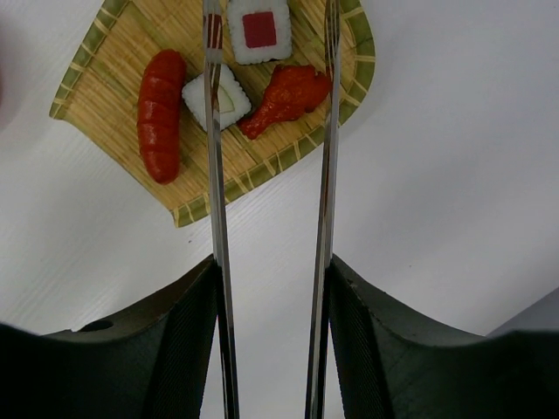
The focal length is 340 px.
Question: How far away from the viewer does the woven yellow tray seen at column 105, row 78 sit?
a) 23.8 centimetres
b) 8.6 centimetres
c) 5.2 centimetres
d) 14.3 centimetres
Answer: a

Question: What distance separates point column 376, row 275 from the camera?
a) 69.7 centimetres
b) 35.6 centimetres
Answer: b

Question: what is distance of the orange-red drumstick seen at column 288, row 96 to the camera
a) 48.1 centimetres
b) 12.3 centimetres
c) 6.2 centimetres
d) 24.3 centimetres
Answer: d

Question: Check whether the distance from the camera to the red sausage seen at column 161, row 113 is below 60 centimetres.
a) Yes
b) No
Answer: a

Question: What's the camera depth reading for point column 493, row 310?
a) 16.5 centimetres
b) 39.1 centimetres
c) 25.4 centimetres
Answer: b

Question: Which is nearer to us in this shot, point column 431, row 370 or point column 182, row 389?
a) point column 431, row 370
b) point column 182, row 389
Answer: a

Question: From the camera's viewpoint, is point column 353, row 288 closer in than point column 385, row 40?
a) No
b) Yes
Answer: b

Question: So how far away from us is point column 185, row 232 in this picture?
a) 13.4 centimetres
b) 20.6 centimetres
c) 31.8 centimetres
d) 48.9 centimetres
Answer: c

